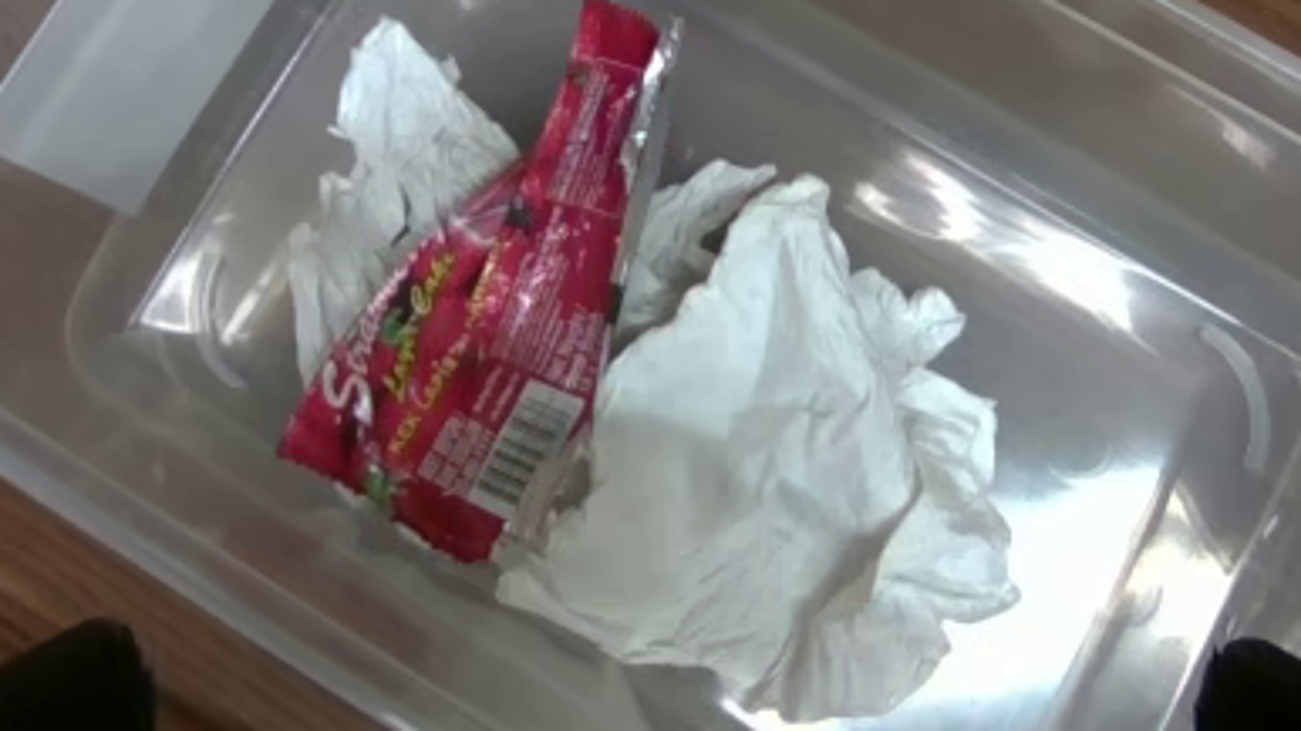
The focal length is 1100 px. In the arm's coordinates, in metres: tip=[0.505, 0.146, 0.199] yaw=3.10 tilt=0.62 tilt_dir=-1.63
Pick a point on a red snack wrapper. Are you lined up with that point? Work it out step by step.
Red snack wrapper: at (446, 409)
Where the gripper would land if it went straight down: (662, 555)
Gap right in the picture ≈ -0.052 m
Gap up in the picture ≈ 0.034 m
Picture right, in the arm's axes = (cos(yaw), sin(yaw)) = (cos(3.10), sin(3.10)) = (-0.999, 0.042)
Picture up, in the arm's axes = (-sin(yaw), cos(yaw)) = (-0.042, -0.999)
Move = gap right * picture right + gap up * picture up = -0.052 * (-0.999, 0.042) + 0.034 * (-0.042, -0.999) = (0.051, -0.036) m
Goal = tip + move = (0.505, 0.146) + (0.051, -0.036) = (0.556, 0.110) m
Length of the move = sqrt(0.051^2 + (-0.036)^2) = 0.062 m
Lined up (within 0.02 m)? 0.062 >= 0.02, so no
